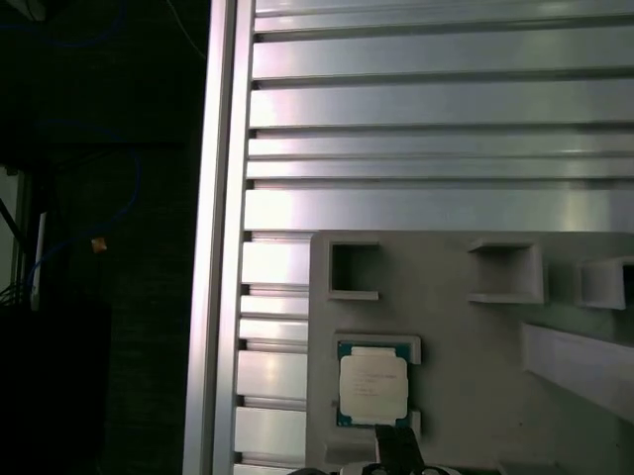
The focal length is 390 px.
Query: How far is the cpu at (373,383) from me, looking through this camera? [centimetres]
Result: 25.0 cm.
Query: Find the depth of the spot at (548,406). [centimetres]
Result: 25.0 cm.
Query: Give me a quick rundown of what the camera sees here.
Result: The view looks down on a shiny, grooved metal surface with a grey fixture sitting on it at the lower right. The fixture has several raised holders, and one of them has a CPU in it. The left side is mostly dark, with a thin blue cable visible.
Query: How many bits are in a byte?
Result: Eight bits
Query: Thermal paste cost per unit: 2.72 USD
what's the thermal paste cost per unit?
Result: Thermal paste costs 2.72 USD per unit.
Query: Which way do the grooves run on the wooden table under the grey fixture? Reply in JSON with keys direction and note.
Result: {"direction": "side to side across the image", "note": "the surface is shiny metal, not wood"}
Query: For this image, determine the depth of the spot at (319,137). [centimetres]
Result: 29.4 cm.
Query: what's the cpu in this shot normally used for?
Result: It runs a computer's programs by carrying out their instructions.
